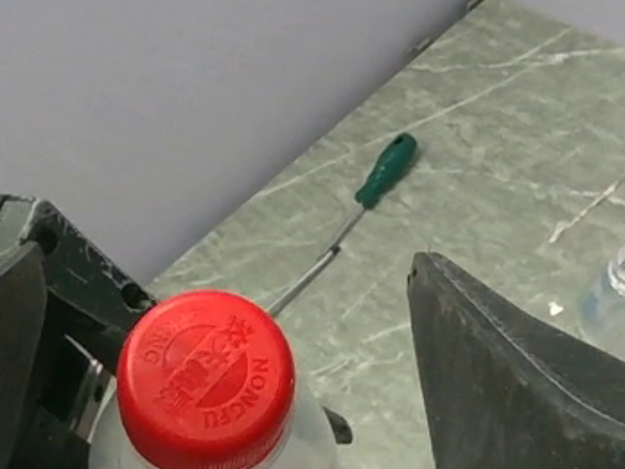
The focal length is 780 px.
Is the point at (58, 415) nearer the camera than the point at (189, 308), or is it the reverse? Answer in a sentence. The point at (189, 308) is nearer.
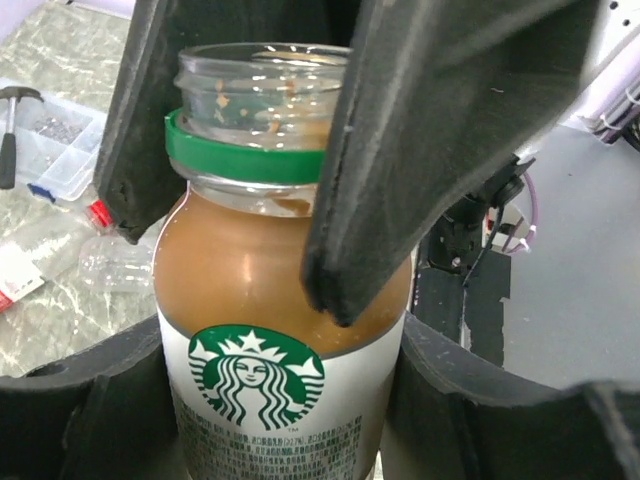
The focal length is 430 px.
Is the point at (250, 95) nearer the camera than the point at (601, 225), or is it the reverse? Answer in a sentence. The point at (250, 95) is nearer.
